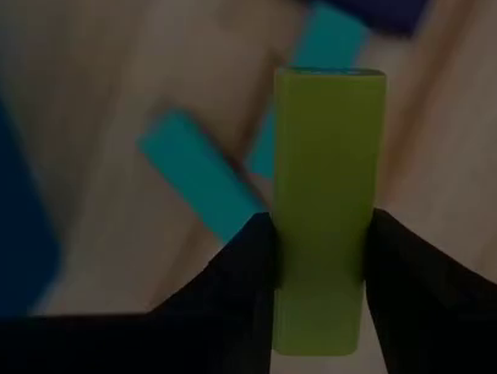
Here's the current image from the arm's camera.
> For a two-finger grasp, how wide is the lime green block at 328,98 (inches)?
0.9 in.
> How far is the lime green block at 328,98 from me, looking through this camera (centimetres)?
8.0 cm.
